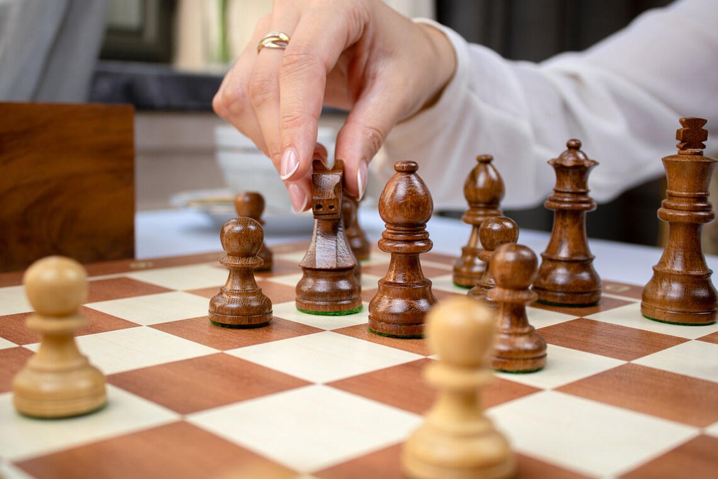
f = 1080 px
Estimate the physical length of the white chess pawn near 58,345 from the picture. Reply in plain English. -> Based on the photo, the length of the white chess pawn near 58,345 is estimated at 49 millimeters.
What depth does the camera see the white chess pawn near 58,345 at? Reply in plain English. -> The white chess pawn near 58,345 appears at a camera distance of 342 millimeters.
